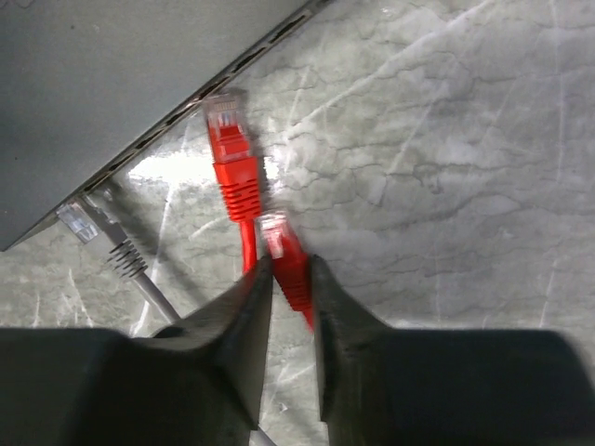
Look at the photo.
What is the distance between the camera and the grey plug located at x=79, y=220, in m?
Roughly 0.135 m from the viewpoint.
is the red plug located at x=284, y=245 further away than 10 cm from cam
Yep
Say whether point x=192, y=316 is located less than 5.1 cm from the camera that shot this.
Nope
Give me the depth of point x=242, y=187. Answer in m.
Its depth is about 0.131 m.
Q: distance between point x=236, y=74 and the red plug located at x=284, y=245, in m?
Around 0.064 m.
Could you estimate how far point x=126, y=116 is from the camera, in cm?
Its depth is about 10.9 cm.
